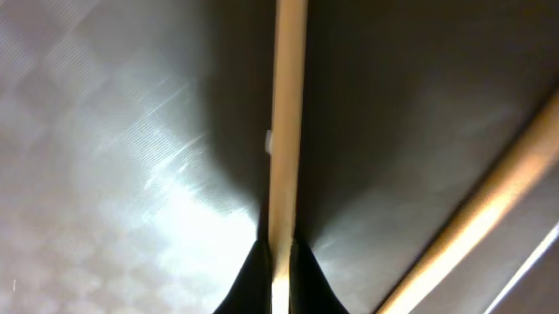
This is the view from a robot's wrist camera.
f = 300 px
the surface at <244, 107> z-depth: 2.9 in.
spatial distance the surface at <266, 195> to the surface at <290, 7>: 1.9 in.
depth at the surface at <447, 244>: 3.6 in.
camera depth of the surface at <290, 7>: 2.5 in.
